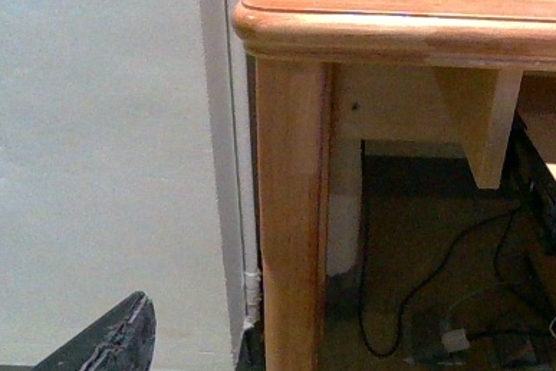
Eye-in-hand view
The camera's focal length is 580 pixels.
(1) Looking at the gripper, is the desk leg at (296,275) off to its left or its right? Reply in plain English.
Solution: The desk leg at (296,275)? left.
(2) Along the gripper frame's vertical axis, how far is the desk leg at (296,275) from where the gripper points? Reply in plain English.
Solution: The gripper should go 173 mm down.
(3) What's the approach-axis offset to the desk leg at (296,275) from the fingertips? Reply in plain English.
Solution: Roughly 236 mm ahead of the tips.
